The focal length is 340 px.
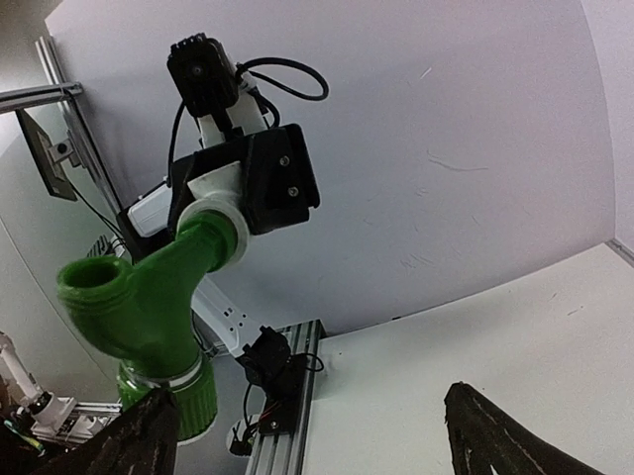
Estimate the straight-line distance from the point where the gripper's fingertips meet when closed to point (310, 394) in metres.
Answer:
0.566

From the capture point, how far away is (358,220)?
2.127 feet

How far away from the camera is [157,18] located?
515 mm

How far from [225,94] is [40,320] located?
2.038 meters

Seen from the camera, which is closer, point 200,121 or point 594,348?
point 200,121

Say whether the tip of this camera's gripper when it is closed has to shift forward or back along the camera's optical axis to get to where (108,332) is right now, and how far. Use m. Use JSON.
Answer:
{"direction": "back", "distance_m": 0.019}

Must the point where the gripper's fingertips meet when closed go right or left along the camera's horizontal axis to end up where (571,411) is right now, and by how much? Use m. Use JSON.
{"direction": "right", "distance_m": 0.367}

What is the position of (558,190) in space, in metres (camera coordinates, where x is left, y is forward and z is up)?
(-0.505, 0.564, 0.097)

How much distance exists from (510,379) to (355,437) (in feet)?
0.872

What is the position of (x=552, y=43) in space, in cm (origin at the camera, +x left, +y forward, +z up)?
(-45.2, 45.2, 36.4)

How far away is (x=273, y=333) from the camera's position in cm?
57.5

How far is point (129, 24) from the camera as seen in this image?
521 mm

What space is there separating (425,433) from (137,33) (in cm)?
87.0

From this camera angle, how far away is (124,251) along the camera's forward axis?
68.8 cm

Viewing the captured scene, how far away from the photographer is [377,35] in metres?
0.501

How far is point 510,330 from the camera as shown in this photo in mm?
532

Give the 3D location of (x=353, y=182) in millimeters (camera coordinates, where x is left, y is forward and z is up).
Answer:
(-80, 618, 102)

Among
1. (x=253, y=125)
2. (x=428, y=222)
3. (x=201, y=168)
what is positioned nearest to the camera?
(x=201, y=168)

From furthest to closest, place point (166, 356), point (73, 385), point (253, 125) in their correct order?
point (73, 385) → point (253, 125) → point (166, 356)

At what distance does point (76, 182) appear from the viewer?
2.301ft

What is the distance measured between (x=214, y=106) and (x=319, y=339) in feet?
2.062

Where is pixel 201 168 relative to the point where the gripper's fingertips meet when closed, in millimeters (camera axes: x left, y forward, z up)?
(75, 126, 98)

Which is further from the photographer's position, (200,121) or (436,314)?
(436,314)

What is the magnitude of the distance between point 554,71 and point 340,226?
0.527 metres

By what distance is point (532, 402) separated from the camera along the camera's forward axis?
389mm

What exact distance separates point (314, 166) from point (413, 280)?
311 mm

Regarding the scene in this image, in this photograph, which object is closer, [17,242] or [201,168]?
[201,168]
